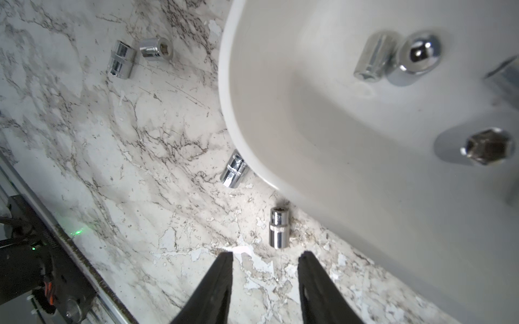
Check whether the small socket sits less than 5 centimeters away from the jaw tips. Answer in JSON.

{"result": true}

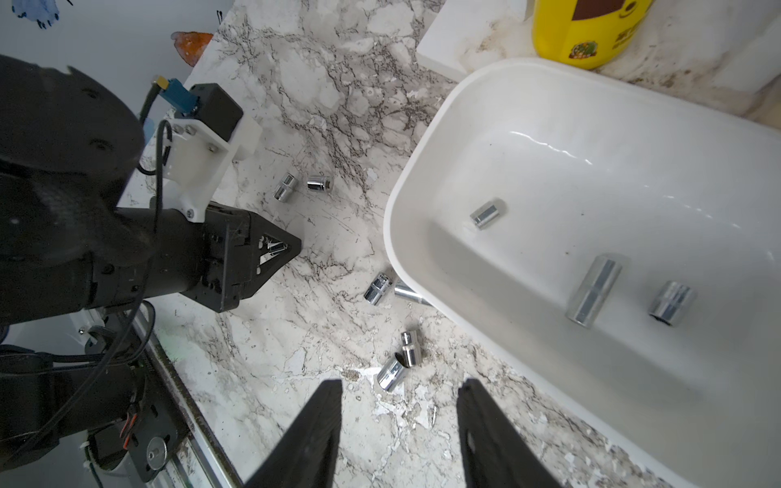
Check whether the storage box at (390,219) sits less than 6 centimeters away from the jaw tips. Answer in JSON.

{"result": false}

